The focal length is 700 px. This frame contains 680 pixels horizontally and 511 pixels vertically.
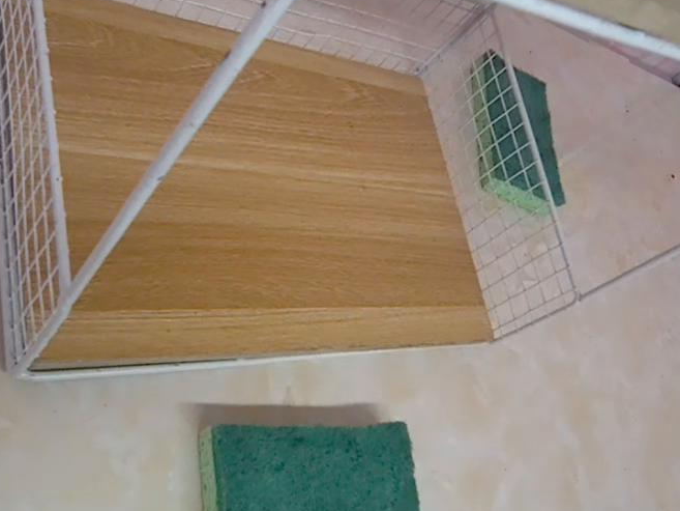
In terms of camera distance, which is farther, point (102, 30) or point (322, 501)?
point (102, 30)

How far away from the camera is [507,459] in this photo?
17.31 inches

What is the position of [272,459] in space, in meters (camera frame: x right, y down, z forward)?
(-0.032, 0.090, 0.324)

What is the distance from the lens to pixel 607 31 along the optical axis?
16.4cm

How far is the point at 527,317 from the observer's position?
19.85 inches

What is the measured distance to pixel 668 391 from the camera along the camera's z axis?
0.58 meters

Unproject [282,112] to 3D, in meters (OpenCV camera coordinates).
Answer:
(-0.036, -0.079, 0.417)

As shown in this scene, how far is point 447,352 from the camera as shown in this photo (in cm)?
44.5

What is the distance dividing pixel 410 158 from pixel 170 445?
0.25m

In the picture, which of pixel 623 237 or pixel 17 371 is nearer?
pixel 17 371

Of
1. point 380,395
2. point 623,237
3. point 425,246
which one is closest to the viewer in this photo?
point 380,395

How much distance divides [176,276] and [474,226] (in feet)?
0.80

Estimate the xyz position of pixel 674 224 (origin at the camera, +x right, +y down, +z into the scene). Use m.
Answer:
(0.328, -0.028, 0.698)

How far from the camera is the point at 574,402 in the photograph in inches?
19.68

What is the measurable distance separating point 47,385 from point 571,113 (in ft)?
1.74

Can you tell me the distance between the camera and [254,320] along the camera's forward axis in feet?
1.17

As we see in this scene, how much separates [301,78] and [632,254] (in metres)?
0.36

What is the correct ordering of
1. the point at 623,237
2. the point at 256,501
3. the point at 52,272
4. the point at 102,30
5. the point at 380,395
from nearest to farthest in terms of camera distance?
1. the point at 52,272
2. the point at 256,501
3. the point at 102,30
4. the point at 380,395
5. the point at 623,237

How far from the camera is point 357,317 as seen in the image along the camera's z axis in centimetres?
39.6

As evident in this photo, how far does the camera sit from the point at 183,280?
34.0 cm

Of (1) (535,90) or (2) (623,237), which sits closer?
(1) (535,90)

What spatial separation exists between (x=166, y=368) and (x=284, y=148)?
14.5 cm

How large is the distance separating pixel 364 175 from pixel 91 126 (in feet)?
0.56
